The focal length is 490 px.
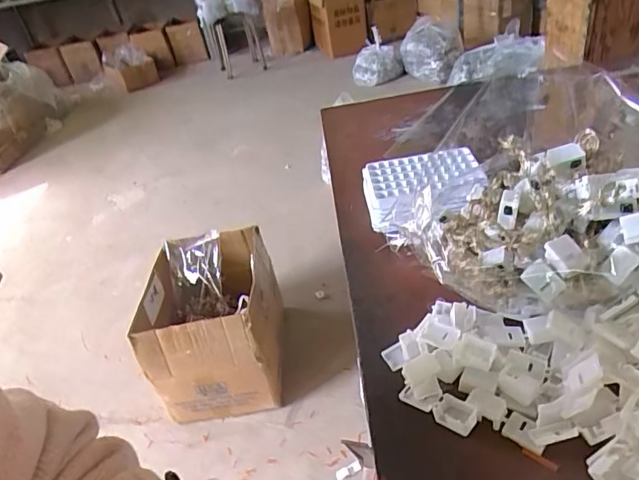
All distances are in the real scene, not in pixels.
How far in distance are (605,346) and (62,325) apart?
1.747m

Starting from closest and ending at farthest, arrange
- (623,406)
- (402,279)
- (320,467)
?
(623,406), (402,279), (320,467)

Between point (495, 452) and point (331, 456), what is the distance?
846 millimetres

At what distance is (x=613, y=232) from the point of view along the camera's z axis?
0.336 m

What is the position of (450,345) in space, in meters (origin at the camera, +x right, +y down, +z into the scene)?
(0.097, 0.077, 0.355)

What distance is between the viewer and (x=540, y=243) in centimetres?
35.0

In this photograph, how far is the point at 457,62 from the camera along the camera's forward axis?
206.3 cm

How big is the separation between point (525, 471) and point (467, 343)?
3.50 inches

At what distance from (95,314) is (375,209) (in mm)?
1447

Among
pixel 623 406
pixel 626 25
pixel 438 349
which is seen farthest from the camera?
pixel 626 25

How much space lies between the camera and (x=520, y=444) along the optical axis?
0.313m

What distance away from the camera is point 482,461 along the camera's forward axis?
31.3 cm

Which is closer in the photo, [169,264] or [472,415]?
[472,415]

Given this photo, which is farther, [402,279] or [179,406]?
[179,406]

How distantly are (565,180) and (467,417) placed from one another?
192 millimetres

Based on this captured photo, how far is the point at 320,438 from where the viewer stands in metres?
1.123

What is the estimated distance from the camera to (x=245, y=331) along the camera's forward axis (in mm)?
1073

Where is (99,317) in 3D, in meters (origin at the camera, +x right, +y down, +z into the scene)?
(-0.734, 0.260, 1.663)

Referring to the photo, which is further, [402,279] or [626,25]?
[626,25]

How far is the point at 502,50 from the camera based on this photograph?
1.923 m

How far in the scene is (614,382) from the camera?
0.982ft

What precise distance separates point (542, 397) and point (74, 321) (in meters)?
1.684

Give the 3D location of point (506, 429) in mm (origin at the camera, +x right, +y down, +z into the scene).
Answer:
(125, 127, 321)
